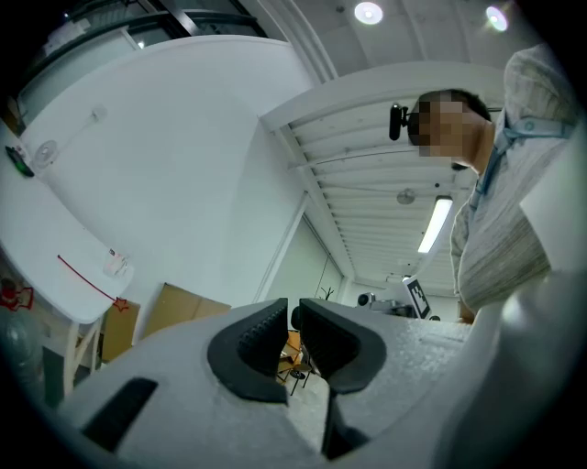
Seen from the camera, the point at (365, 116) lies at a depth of 109.4 centimetres.
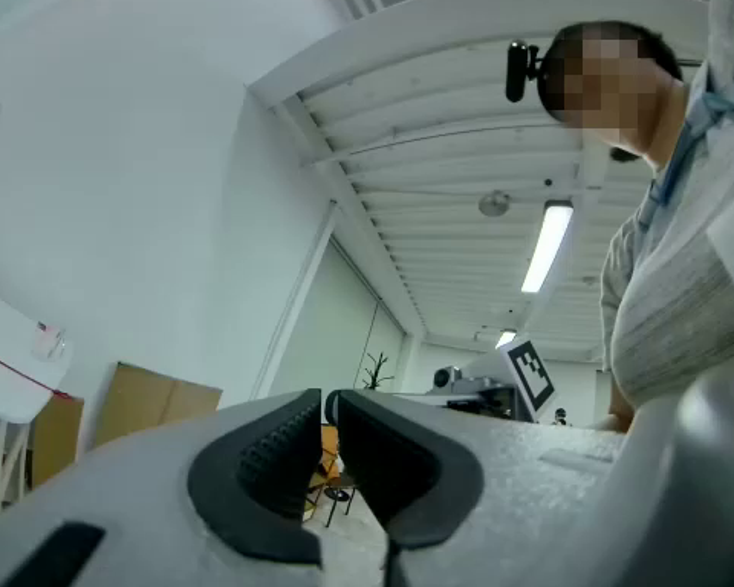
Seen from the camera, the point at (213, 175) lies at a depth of 97.1 centimetres.
